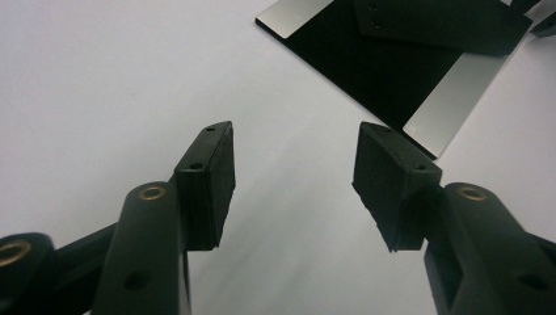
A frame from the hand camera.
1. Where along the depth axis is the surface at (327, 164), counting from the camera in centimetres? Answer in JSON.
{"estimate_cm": 17.3}
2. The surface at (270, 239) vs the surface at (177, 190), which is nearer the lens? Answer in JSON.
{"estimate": "surface at (177, 190)"}
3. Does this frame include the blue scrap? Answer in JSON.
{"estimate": false}
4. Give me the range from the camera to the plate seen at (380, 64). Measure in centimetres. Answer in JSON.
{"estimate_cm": 20.7}
